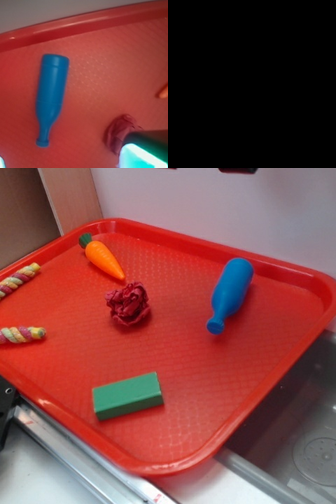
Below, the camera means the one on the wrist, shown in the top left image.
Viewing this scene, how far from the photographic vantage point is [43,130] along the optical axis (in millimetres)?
190

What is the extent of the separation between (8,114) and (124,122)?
153 millimetres

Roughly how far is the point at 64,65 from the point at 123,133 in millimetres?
113

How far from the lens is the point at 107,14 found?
0.680 ft

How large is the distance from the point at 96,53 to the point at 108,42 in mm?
22

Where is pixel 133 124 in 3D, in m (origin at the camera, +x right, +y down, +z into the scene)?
(0.065, 0.052, 0.215)

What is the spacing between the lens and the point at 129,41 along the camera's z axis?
0.721 ft

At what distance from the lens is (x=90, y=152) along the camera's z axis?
21.9cm

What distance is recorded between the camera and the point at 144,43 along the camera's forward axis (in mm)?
223

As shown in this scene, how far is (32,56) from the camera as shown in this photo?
205mm

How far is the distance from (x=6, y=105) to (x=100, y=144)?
138 millimetres

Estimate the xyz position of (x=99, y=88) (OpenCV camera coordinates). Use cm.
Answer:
(2.0, 0.6, 21.7)

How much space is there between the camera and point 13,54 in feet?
0.661

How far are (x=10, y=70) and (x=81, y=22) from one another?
0.107 m

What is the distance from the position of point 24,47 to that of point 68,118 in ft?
0.354

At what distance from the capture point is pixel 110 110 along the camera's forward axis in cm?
22.0

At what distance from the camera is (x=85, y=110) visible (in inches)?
8.49

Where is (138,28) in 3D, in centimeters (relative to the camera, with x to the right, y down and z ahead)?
(7.0, -7.2, 22.1)
